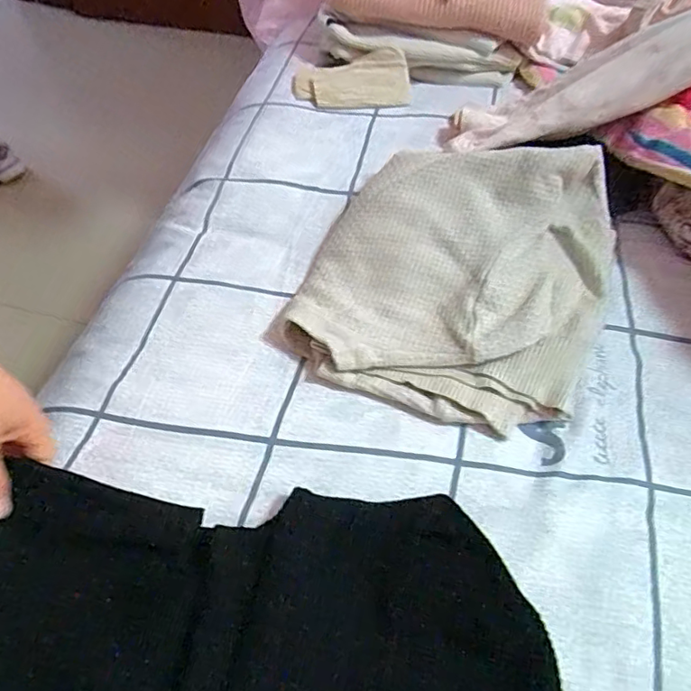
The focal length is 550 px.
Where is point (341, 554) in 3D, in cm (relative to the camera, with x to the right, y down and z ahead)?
(-0.3, 14.3, 38.1)

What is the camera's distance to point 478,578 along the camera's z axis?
36.3cm

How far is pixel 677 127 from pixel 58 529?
2.103 ft

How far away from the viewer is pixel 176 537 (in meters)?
0.381

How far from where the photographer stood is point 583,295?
486 mm

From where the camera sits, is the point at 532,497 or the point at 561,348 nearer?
the point at 532,497

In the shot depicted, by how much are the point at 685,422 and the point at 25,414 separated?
509mm

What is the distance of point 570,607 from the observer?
37.3 cm

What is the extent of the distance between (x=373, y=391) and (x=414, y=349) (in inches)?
1.94

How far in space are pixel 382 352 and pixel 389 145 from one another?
322 millimetres

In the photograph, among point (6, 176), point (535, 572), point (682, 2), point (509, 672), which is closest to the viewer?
point (509, 672)

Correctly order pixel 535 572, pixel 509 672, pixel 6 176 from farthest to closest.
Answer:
1. pixel 6 176
2. pixel 535 572
3. pixel 509 672

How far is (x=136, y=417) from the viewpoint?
0.452m

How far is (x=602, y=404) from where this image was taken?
465 mm

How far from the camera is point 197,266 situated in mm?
552

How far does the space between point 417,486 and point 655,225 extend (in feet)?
1.292

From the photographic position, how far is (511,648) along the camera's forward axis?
34.2 centimetres

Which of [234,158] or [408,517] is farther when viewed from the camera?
[234,158]

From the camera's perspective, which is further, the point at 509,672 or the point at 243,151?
the point at 243,151

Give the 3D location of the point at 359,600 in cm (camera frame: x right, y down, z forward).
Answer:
(0.9, 17.1, 37.2)

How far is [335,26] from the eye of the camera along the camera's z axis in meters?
0.725

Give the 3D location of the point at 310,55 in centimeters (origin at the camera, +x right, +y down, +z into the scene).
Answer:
(-4.8, -39.8, 76.1)

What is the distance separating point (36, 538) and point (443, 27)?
705mm
